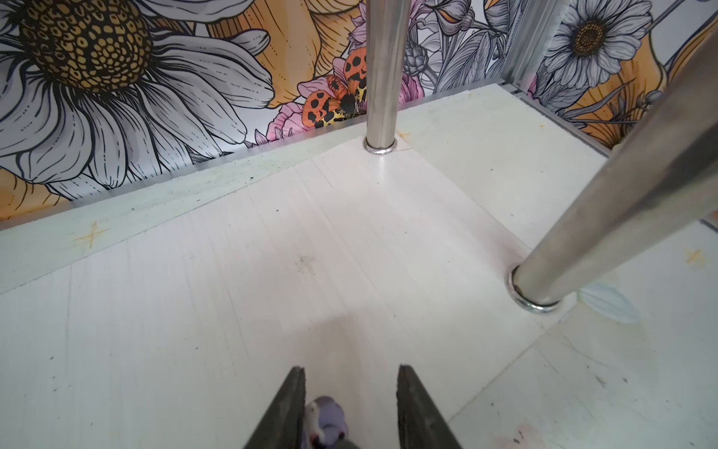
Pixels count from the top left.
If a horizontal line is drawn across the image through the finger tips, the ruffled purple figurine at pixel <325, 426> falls below it.
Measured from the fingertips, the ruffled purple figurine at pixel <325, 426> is 3.5 cm away.
